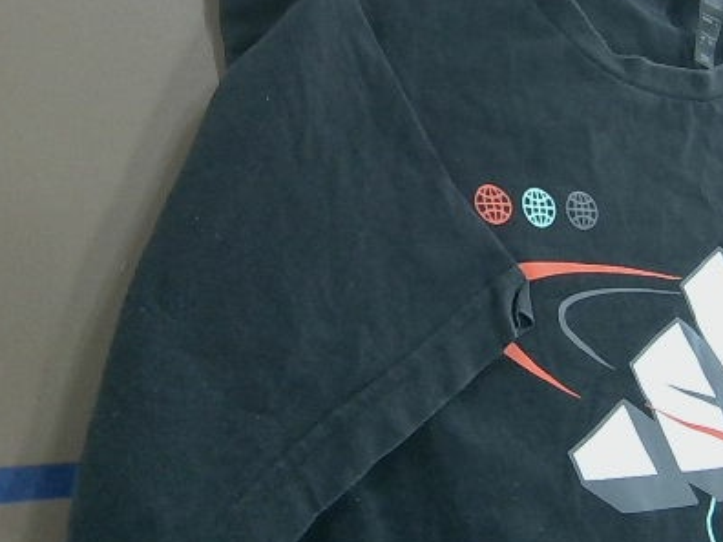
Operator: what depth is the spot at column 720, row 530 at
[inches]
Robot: 14 inches
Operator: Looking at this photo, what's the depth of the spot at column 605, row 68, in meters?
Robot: 0.39 meters
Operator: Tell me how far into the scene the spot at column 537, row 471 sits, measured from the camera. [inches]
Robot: 13 inches
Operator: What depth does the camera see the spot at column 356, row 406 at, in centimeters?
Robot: 30 centimeters
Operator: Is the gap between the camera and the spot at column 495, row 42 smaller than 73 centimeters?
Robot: yes
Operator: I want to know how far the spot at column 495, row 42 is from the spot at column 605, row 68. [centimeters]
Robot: 6 centimeters
